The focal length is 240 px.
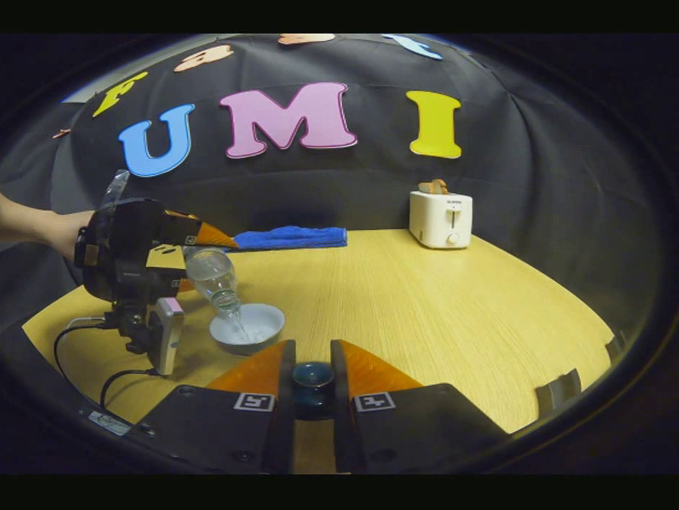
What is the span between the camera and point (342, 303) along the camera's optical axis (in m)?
0.359

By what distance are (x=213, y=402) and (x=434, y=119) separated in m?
0.810

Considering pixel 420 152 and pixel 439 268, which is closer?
pixel 439 268

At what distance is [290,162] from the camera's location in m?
0.622

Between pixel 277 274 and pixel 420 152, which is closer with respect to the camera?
pixel 277 274

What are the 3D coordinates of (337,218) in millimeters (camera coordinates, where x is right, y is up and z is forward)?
(-4, 131, 721)

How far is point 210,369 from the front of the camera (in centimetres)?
19.9

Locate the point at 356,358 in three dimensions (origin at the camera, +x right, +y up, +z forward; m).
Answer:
(0.011, -0.063, 0.113)

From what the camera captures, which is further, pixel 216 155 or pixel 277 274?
pixel 216 155

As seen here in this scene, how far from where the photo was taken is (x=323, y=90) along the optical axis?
1.717 feet

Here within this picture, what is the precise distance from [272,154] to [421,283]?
0.564 meters

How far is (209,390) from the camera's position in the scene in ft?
0.209

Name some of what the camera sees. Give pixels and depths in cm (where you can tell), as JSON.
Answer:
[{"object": "teacup", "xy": [247, 328]}, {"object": "table", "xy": [426, 304], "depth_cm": 33.6}, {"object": "bottle", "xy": [213, 278]}, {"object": "toaster", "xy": [441, 218], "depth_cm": 52.9}, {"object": "dark blue lid", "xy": [312, 380], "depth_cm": 9.4}, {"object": "blue cloth", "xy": [291, 238], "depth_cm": 65.7}]

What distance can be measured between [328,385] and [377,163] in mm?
672

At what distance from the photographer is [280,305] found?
1.186 feet

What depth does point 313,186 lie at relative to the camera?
26.10 inches

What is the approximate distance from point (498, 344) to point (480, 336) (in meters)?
0.031

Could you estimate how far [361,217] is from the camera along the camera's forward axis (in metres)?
0.722
